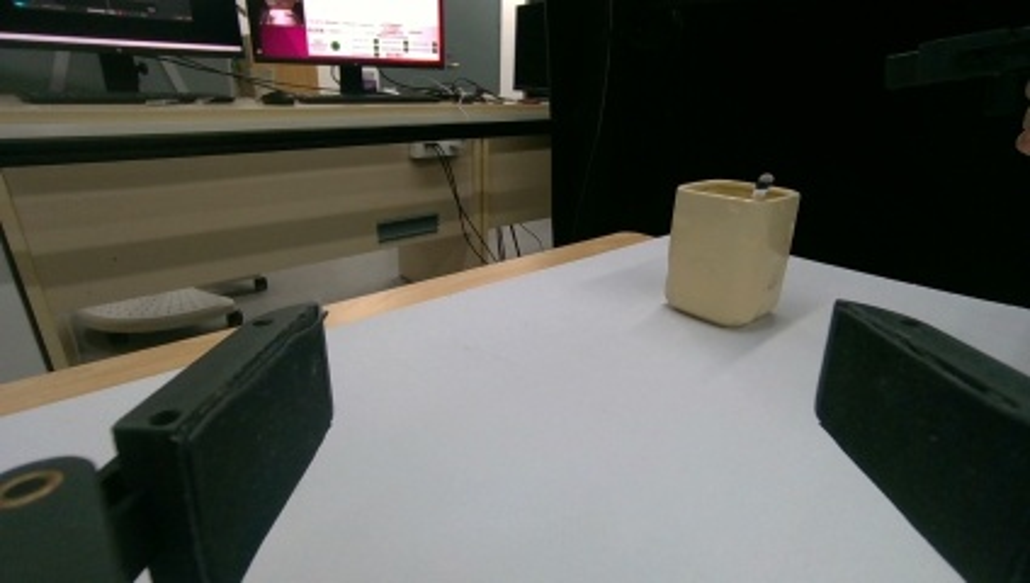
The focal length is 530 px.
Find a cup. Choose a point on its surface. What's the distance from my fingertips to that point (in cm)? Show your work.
Where the fingertips would meet: pixel (560, 326), depth ~ 11.4 cm
Cup: pixel (732, 236), depth ~ 41.1 cm
Forward = object depth - fingertip depth = 41.1 - 11.4 = 29.7 cm
Right of the fingertips ~ 16.0 cm
Down from the fingertips ~ -5.0 cm
Total distance = sqrt(forward**2 + right**2 + down**2) = sqrt(29.7**2 + 16.0**2 + (-5.0)**2) = 34.1 cm
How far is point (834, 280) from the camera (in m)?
0.560
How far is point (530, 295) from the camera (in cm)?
51.0
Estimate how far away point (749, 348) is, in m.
0.411
